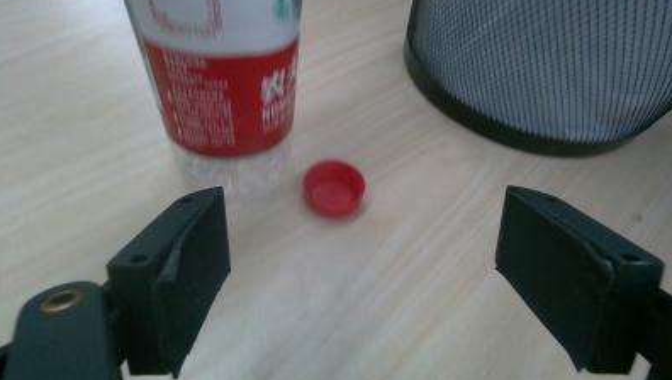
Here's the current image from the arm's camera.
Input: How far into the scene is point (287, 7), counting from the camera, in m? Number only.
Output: 0.128
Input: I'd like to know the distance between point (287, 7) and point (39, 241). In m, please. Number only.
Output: 0.157
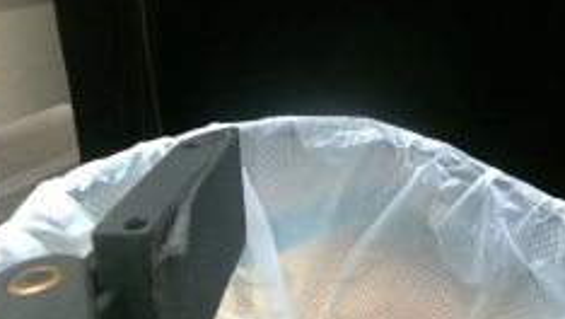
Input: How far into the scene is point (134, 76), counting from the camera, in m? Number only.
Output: 1.598
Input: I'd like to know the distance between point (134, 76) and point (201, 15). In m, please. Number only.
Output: 0.264
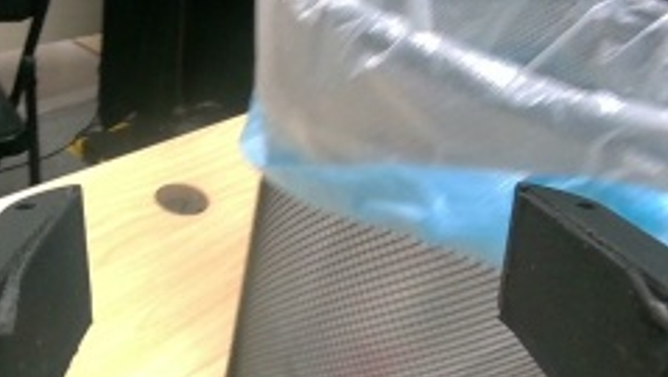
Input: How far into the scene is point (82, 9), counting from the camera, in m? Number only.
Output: 1.810
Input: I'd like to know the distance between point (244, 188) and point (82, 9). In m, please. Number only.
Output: 1.524
